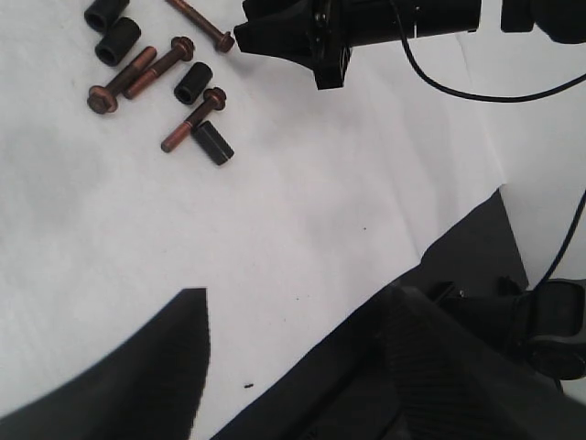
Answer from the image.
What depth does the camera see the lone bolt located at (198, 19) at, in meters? About 0.381 m.
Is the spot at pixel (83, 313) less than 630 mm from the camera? Yes.
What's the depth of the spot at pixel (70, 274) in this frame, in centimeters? About 27.9 cm.
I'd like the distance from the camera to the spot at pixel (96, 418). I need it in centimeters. About 6.4 cm.
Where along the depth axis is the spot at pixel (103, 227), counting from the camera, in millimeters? About 299 mm.
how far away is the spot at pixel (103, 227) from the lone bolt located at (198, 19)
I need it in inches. About 7.6 in.
